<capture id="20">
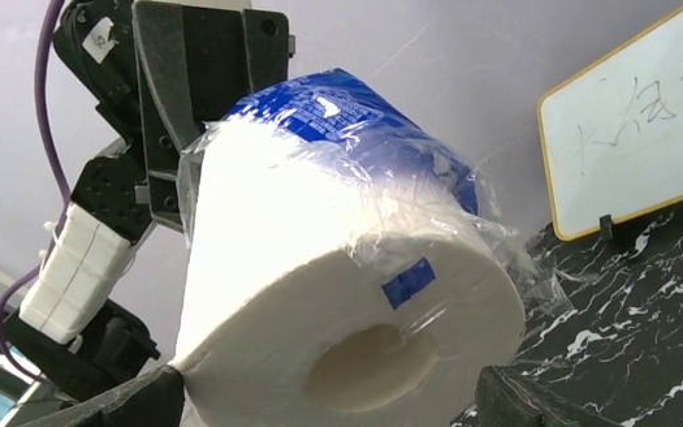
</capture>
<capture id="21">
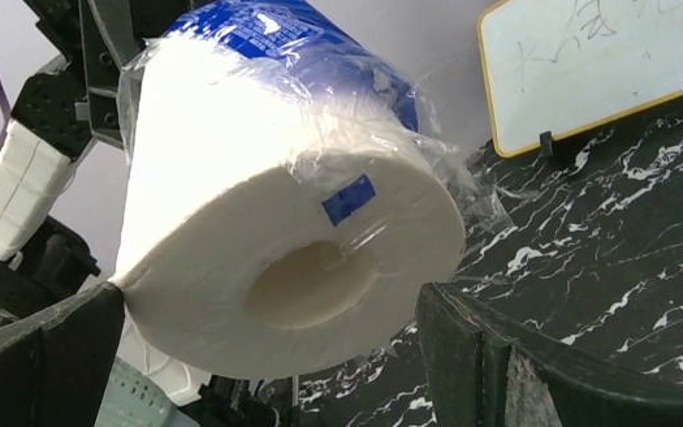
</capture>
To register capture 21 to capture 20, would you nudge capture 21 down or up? Down.
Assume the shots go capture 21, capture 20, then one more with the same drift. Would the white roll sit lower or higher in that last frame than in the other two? Lower.
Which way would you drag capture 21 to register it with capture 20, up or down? Down.
